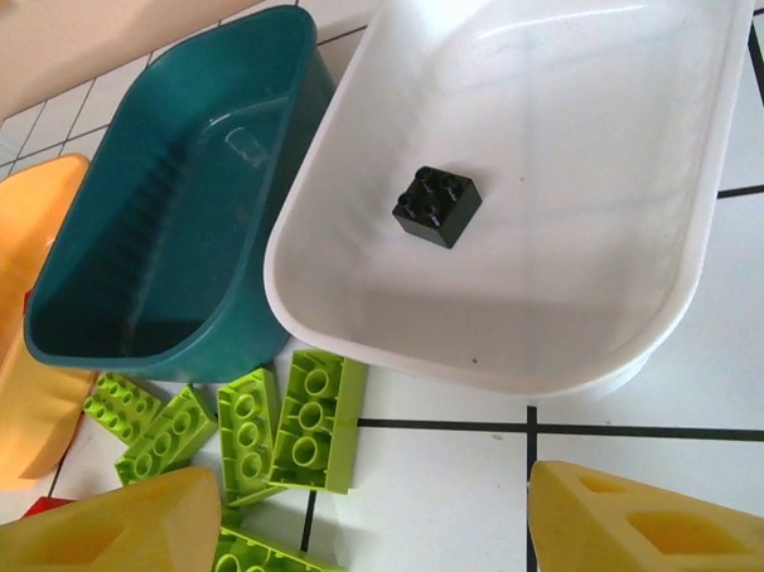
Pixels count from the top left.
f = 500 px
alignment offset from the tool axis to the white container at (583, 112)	right: 4.3 inches, up: 1.9 inches
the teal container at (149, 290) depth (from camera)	13.8 inches
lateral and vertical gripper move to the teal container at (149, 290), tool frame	left: 6.0 inches, down: 2.9 inches
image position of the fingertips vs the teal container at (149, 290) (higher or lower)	lower
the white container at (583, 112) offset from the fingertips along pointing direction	7.9 inches
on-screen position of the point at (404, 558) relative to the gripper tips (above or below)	below
